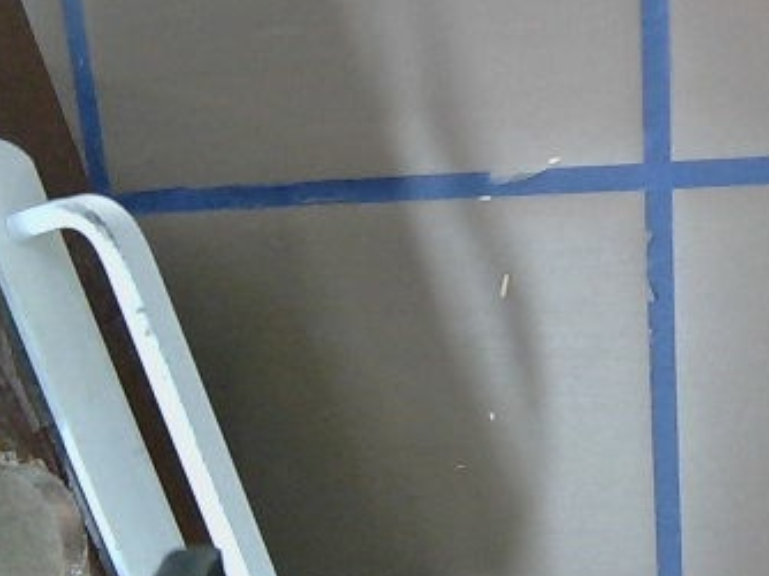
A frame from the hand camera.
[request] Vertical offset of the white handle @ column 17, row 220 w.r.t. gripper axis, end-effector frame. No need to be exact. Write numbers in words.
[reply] up by three centimetres
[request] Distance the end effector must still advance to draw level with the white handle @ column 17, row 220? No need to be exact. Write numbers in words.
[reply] thirteen centimetres
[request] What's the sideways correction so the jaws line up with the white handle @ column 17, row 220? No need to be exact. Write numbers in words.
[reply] left by thirteen centimetres
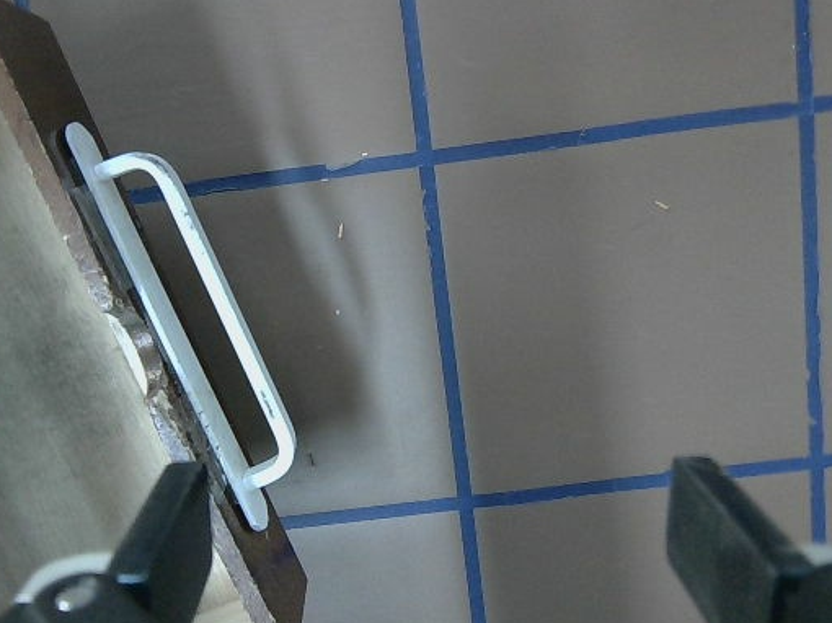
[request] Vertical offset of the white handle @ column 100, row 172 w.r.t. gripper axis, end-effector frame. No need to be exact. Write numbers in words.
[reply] up by five centimetres
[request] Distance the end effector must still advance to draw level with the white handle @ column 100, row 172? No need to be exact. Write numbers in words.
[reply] eighteen centimetres
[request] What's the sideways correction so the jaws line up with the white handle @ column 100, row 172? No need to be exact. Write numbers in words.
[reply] left by fourteen centimetres
